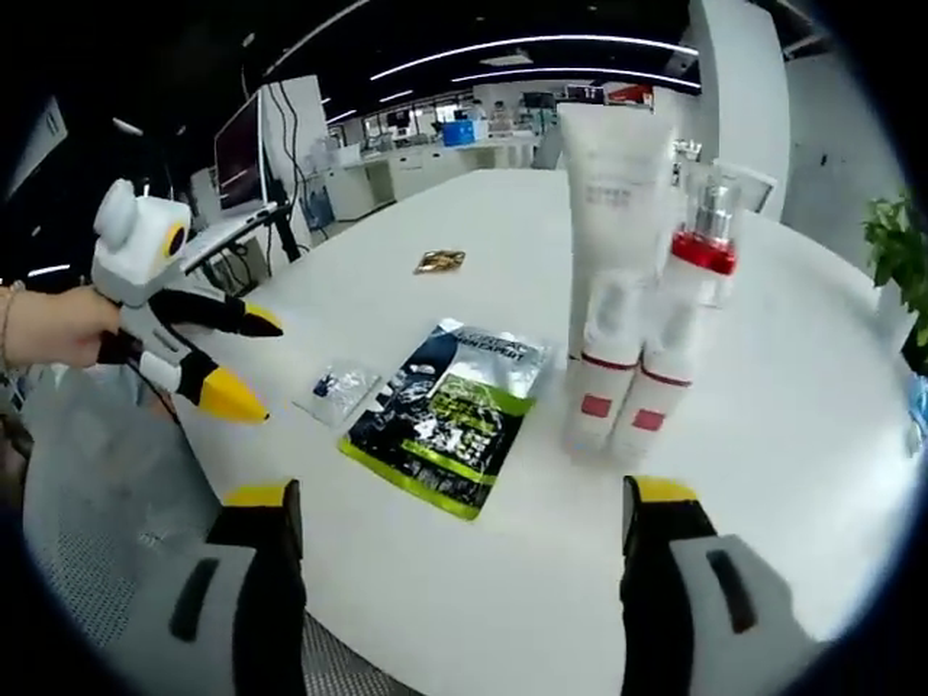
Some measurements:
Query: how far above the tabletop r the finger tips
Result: Approx. 5.0 cm
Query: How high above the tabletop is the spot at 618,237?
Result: Approx. 12.0 cm
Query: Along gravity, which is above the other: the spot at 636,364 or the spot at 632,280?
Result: The spot at 632,280
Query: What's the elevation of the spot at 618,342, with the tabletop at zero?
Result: Approx. 9.3 cm
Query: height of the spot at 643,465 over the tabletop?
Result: Approx. 0.0 cm
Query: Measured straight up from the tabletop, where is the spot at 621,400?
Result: Approx. 5.9 cm
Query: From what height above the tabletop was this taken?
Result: Approx. 17.6 cm
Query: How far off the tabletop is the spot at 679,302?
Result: Approx. 11.4 cm
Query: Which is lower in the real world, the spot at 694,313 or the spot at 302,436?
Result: The spot at 302,436
